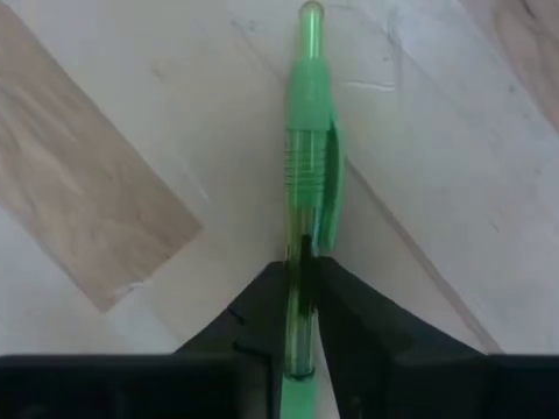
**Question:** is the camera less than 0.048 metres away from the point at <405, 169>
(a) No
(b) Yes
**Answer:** a

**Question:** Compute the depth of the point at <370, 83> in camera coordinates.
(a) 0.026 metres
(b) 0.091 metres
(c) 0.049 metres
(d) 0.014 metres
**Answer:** b

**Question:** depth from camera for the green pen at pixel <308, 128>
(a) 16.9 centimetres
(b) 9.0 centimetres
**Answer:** b

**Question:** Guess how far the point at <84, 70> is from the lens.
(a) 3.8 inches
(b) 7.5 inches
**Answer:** a

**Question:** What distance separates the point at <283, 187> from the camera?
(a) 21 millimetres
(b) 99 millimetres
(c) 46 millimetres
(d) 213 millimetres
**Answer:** b

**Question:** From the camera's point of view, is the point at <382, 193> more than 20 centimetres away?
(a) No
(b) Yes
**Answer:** a

